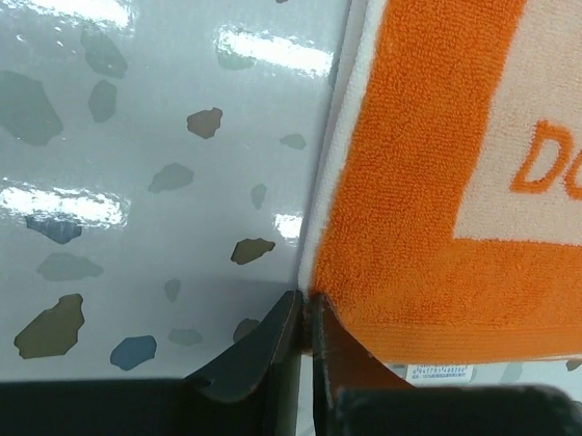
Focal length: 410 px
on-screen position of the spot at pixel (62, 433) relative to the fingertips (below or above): Below.
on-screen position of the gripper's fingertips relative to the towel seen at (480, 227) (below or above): Below.
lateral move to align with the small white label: Right by 0.049 m.
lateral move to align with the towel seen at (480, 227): Right by 0.070 m.
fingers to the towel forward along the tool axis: 0.029 m.
